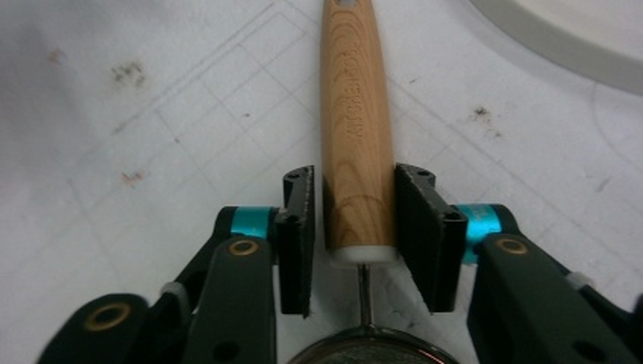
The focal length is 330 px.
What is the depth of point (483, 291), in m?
0.063
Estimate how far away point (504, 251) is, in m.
0.062
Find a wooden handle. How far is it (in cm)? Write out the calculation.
Location: (355, 125)
Edge pixels: (321, 132), (388, 130)
Size in the image = √((388 − 321)² + (132 − 130)²) = 67 px
Actual size ≈ 2.2 cm
Depth = focal length × actual size ÷ size in the image = 330 × 2.2 ÷ 67 = 10.8 cm
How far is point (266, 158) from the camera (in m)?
0.127
